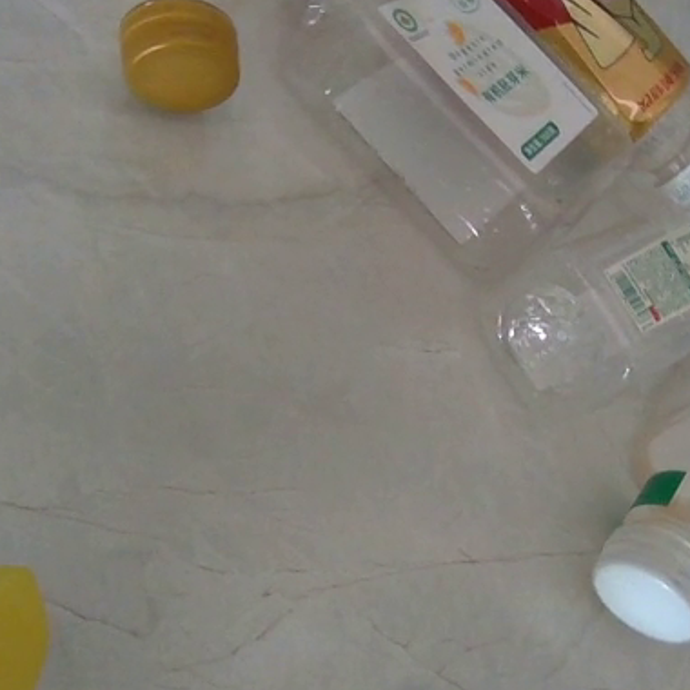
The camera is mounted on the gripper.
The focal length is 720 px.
If the image were rotated 180 degrees in its own plane, which side of the gold cap at (180, 46) would the bottle at (407, 42) be on, right or left?
Answer: Left
To pan the camera from the bottle at (407, 42) toward the gold cap at (180, 46), which way should it turn, left or right?
Answer: Left
